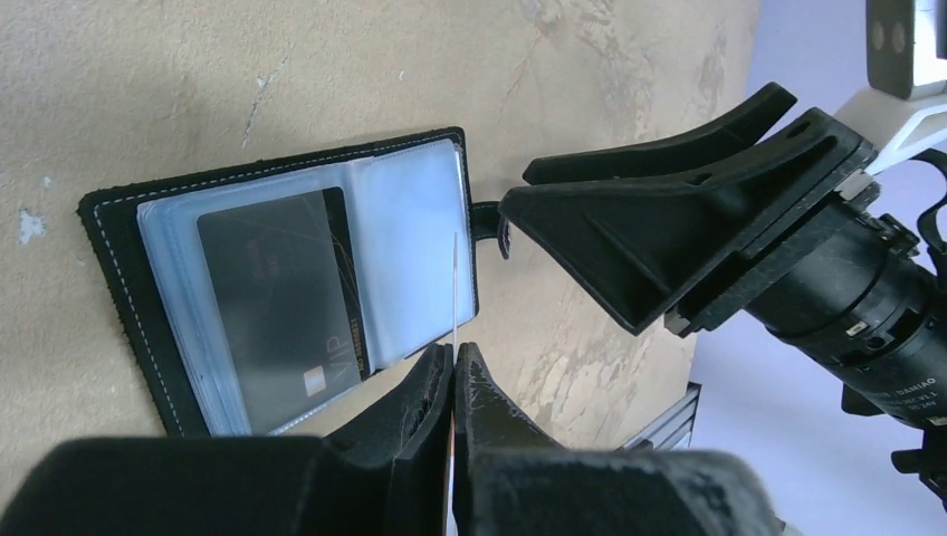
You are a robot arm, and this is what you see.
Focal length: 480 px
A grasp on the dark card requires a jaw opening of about 2 in.
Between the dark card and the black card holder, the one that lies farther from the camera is the dark card.
